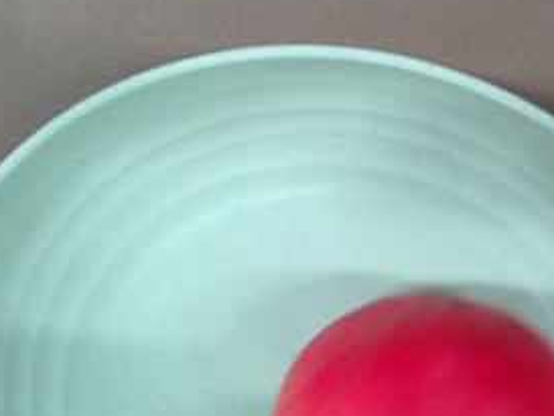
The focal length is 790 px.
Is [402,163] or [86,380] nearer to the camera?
[402,163]

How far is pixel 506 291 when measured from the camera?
20.5 centimetres

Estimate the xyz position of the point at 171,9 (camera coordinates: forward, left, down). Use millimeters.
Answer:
(217, 26, -52)

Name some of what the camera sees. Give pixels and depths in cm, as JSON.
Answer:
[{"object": "plate", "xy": [126, 285], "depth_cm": 22.5}]

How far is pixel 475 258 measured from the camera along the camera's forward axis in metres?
0.20

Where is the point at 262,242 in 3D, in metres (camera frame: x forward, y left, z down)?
(0.216, 0.003, 0.010)

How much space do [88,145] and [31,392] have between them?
7.7 cm

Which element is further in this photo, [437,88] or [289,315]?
[289,315]

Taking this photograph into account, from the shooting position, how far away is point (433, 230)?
0.21 meters

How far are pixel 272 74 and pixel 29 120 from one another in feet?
0.25

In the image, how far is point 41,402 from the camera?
23.6cm

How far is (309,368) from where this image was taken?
0.18m

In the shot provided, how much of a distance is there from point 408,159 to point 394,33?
0.109ft

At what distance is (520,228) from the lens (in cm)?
19.8

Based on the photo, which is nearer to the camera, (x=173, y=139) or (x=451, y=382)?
(x=451, y=382)

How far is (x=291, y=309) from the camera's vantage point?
22.0 cm

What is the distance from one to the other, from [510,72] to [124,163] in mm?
102

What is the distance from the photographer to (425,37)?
204 millimetres
